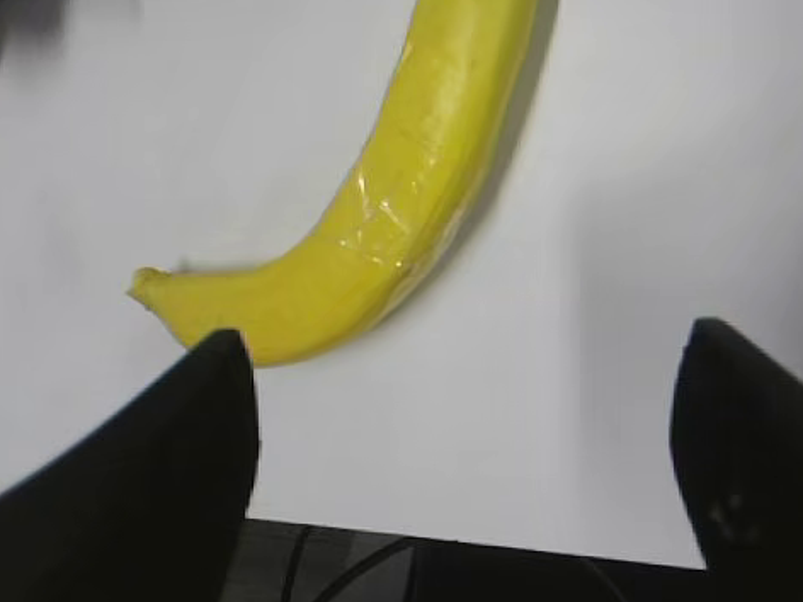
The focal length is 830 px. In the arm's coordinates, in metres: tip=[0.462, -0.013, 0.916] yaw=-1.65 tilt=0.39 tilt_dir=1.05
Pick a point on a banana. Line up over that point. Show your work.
Banana: pixel (421, 147)
Spot straight below the gripper: (620, 187)
Error right in the image ≈ -0.051 m
Error up in the image ≈ 0.014 m
Image right, in the arm's axes = (cos(yaw), sin(yaw)) = (cos(-1.65), sin(-1.65)) = (-0.079, -0.997)
Image up, in the arm's axes = (-sin(yaw), cos(yaw)) = (0.997, -0.079)
Move = error right × image right + error up × image up = -0.051 × (-0.079, -0.997) + 0.014 × (0.997, -0.079) = (0.018, 0.050) m
Goal = tip + move = (0.462, -0.013) + (0.018, 0.050) = (0.480, 0.037) m
Distance to move = √(0.018² + 0.050²) = 0.053 m
Lined up before moving (within 0.02 m)? 0.053 ≥ 0.02, so no
